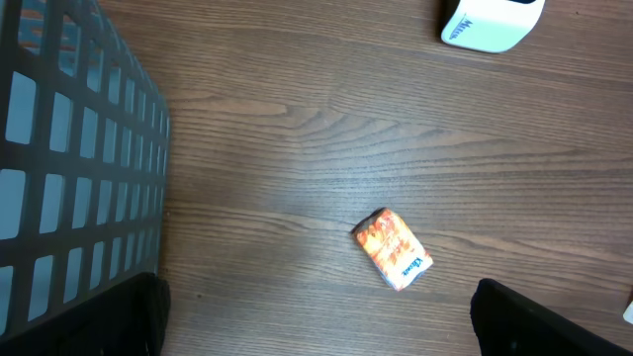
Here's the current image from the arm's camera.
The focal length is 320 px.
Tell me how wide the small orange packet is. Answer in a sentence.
The small orange packet has a width of 53 mm.
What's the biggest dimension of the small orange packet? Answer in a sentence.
Judging from the image, the small orange packet is about 82 mm long.
